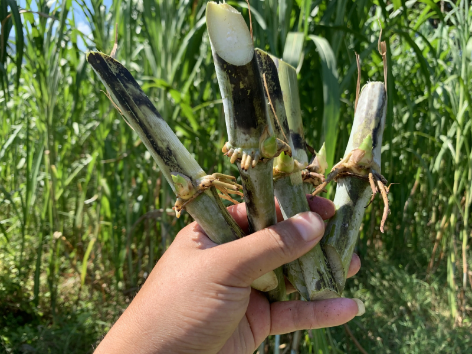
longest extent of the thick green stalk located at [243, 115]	18.5 cm
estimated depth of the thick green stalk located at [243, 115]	25.3 cm
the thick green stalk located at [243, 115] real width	2.5 cm
